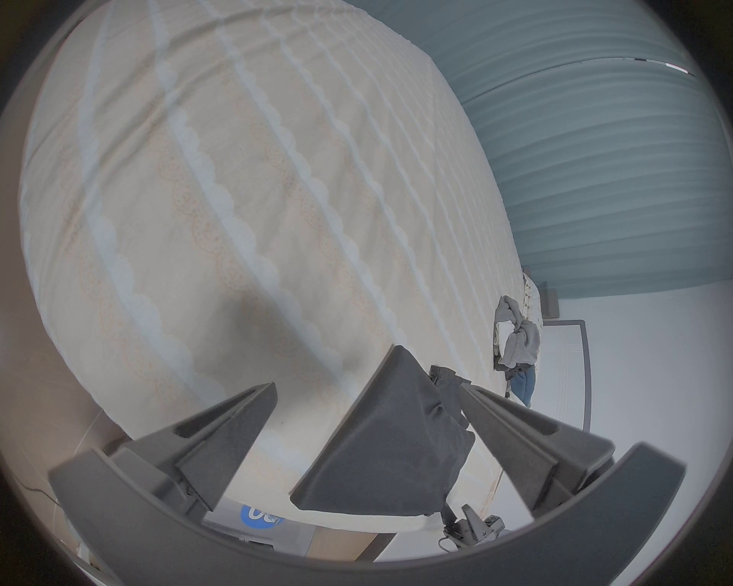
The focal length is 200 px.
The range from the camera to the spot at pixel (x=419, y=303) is 25 centimetres.
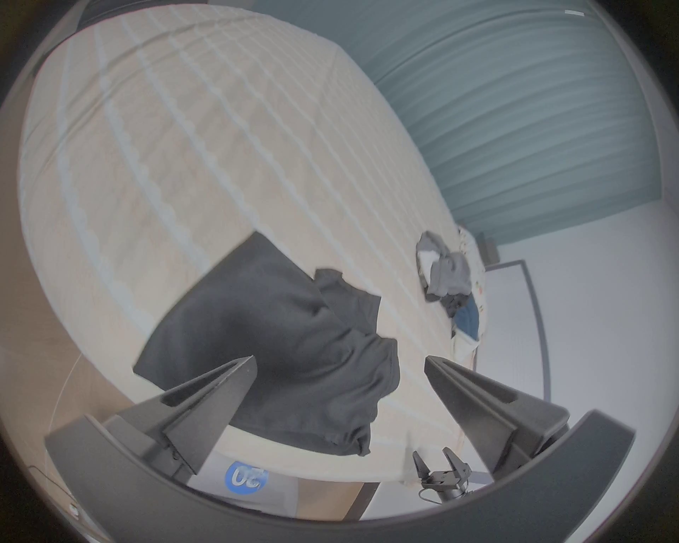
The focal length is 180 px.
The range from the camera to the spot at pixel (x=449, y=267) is 47 centimetres.
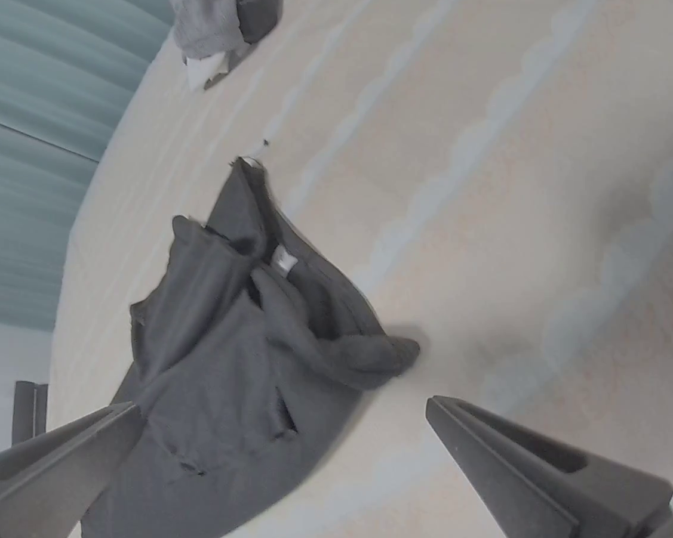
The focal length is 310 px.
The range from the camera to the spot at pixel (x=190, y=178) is 30 centimetres.
